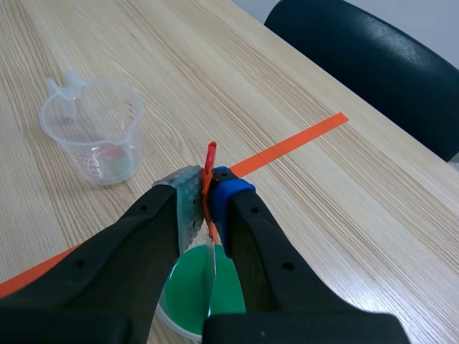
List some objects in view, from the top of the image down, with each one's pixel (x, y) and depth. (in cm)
black chair: [408, 82]; 44.9 cm
clear plastic measuring cup: [95, 122]; 34.0 cm

